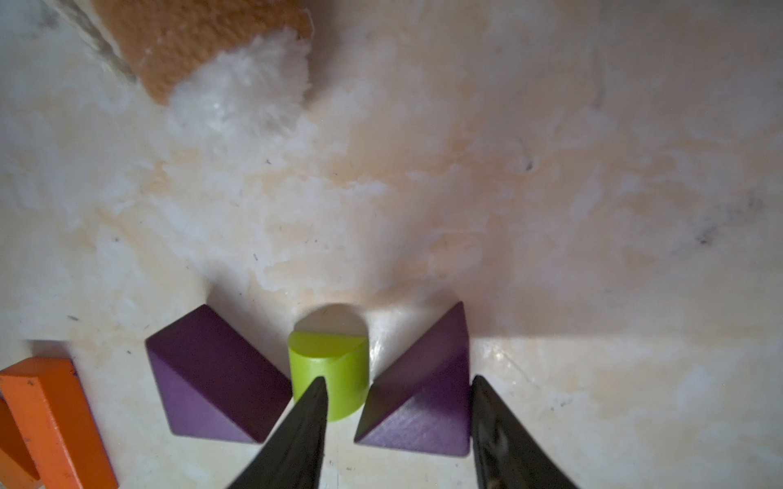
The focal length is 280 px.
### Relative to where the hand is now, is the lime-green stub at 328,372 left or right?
left

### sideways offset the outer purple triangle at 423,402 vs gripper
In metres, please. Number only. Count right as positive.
0.010

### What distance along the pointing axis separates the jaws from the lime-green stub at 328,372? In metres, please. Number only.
0.013

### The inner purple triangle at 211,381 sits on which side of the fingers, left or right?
left

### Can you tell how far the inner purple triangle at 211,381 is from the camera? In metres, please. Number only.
0.111

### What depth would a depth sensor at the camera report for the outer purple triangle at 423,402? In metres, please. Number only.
0.092

